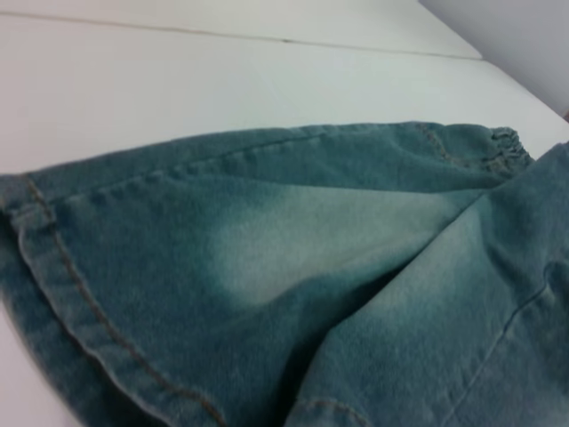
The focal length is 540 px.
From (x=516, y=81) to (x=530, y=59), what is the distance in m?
0.039

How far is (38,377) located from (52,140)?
0.136 meters

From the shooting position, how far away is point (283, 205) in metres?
0.320

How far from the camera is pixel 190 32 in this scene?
451mm

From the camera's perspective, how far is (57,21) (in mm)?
372

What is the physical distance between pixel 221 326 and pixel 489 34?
861 mm

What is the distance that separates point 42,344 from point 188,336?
57mm

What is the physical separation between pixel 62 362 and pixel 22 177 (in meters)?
0.096

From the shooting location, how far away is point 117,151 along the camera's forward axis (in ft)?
0.966

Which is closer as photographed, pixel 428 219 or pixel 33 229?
pixel 33 229

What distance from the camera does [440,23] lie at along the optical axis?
88.3 centimetres

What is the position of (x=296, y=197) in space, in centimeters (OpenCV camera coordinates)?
(1.1, -1.2, 33.0)

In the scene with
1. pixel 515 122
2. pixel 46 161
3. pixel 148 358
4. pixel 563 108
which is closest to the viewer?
pixel 148 358

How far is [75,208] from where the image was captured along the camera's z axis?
0.255 metres

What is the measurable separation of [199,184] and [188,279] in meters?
0.070

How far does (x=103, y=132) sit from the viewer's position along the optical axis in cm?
30.9

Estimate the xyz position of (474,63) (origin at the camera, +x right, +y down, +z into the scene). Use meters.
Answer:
(0.283, -0.222, 0.792)

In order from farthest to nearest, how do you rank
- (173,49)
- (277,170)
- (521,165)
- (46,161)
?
(521,165)
(173,49)
(277,170)
(46,161)

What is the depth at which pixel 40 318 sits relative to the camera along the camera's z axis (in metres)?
0.210

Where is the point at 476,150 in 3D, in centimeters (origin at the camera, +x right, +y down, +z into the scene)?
(17.9, -6.0, 49.5)

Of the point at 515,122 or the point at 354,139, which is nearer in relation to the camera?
the point at 354,139

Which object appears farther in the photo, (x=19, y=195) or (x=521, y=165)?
(x=521, y=165)

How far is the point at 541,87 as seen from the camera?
0.883 m
